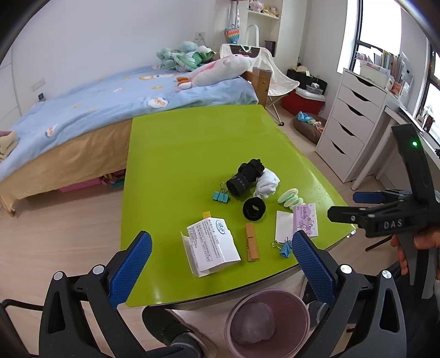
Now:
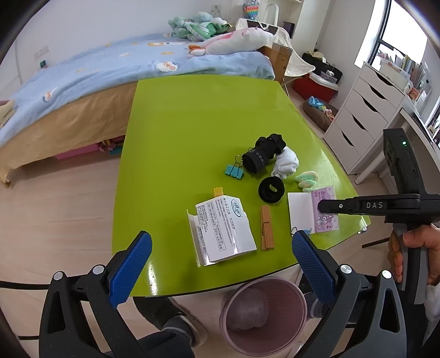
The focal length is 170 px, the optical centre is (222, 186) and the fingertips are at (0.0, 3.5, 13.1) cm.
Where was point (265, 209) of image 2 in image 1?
[249, 226]
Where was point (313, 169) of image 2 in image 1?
[296, 186]
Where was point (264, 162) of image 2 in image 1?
[245, 186]
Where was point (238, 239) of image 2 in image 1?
[222, 252]
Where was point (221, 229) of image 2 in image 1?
[207, 245]
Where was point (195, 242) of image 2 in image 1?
[189, 258]
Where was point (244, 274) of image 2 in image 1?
[234, 283]
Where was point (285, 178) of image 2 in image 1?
[267, 197]
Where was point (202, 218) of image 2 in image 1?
[192, 237]
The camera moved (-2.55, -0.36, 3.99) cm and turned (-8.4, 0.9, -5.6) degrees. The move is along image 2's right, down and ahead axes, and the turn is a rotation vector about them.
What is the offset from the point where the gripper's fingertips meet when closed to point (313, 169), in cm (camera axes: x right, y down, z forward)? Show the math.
In image 1: (296, 186)
Lens distortion: too large to triangulate
Depth by eye ≈ 30.2 cm
Right of the camera ≈ 18.1 cm
Down from the camera ≈ -3.4 cm
From the fingertips = (right, down, depth) − fingertips = (18.1, -3.4, 30.2) − (0.0, 3.5, 13.1) = (18.1, -6.9, 17.1) cm
Between the fingers? no
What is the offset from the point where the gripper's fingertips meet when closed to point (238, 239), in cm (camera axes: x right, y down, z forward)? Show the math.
In image 1: (222, 252)
Lens distortion: small
Corrected for the turn = (222, 252) rotated by (8.4, -0.9, 5.6) degrees = (214, 224)
Shift in x = 214 − 238 = -24 px
Pixels from centre = 214 − 222 = -8 px
Depth = (focal length × move right − pixels from centre × move ahead) ÷ shift = (170 × (-2.55) − (-8) × 3.99) ÷ (-24) = (-433.5 − (-31.92)) ÷ (-24) = -401.58 ÷ (-24) = 16.7 cm
Right of the camera ≈ 1.7 cm
Down from the camera ≈ 5.5 cm
From the fingertips = (right, down, depth) − fingertips = (1.7, 5.5, 16.7) − (0.0, 3.5, 13.1) = (1.7, 2.0, 3.6) cm
Between the fingers? no
